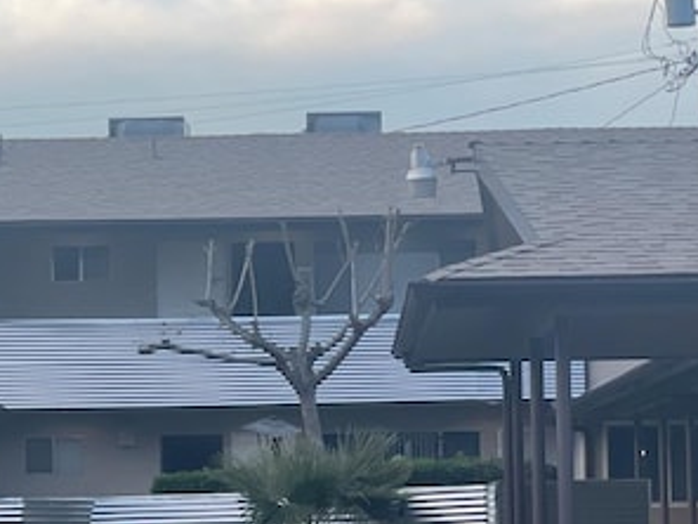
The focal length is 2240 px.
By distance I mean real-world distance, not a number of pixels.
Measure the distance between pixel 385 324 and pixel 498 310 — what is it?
50.9 feet

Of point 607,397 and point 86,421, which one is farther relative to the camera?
point 86,421

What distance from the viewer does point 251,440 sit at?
34671 mm

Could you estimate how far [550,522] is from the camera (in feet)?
71.5

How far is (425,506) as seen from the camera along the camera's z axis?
24.4 meters

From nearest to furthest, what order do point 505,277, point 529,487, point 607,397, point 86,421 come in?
point 505,277 → point 529,487 → point 607,397 → point 86,421

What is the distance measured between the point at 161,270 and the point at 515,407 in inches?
519

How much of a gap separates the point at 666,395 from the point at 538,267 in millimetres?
11464

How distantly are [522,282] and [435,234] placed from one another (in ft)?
59.7

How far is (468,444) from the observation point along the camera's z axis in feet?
115

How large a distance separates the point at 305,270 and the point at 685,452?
6.75m

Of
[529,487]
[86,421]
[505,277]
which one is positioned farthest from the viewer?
[86,421]

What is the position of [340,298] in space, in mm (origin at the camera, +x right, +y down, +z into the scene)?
(-128, 567, 34800)

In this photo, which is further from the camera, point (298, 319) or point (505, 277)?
point (298, 319)

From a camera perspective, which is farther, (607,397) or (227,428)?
(227,428)

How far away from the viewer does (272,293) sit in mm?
34876

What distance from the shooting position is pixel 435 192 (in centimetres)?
3249

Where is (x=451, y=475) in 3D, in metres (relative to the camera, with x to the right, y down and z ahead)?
(1.20, 2.50, 26.18)

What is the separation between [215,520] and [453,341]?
390cm

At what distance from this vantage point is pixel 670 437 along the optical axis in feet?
103

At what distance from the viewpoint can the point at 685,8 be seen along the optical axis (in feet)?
142

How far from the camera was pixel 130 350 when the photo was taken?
34165 mm

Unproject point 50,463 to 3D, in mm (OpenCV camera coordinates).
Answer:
(-4633, 3129, 34776)
